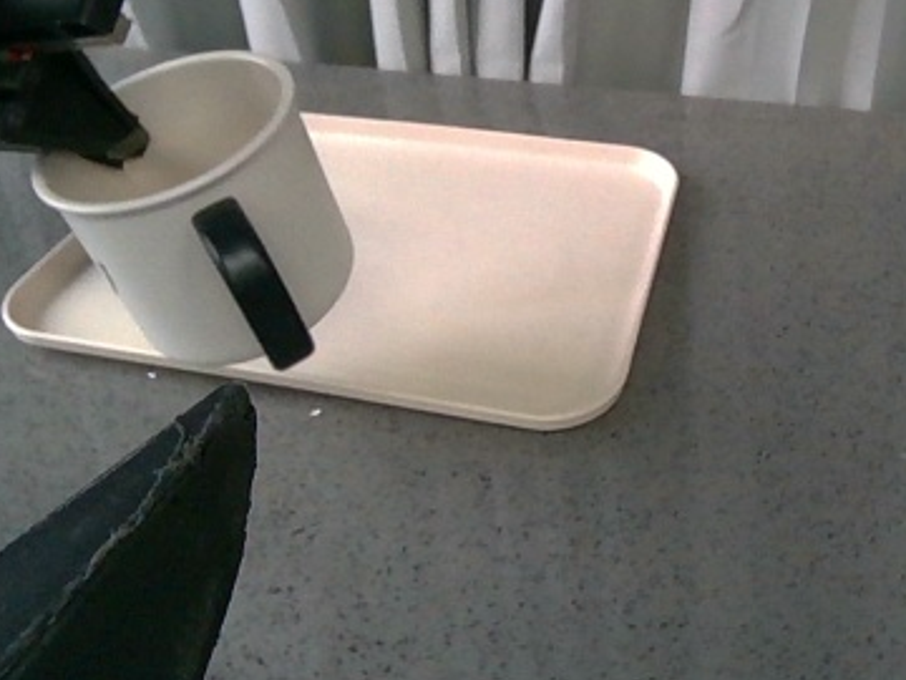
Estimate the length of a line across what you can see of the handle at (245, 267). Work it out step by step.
Physical size ≈ 6.5 cm
Opposite edges: (211, 204), (297, 360)
Apparent size = √((297 - 211)² + (360 - 204)²) = 178 px
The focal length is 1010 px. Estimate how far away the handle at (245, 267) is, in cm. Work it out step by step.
Depth = focal length × physical size / apparent size = 1010 × 6.5 / 178 = 36.9 cm
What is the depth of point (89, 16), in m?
0.321
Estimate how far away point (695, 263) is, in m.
0.521
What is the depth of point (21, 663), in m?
0.064
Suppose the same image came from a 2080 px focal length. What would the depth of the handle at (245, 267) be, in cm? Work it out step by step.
Depth = focal length × physical size / apparent size = 2080 × 6.5 / 178 = 76.0 cm
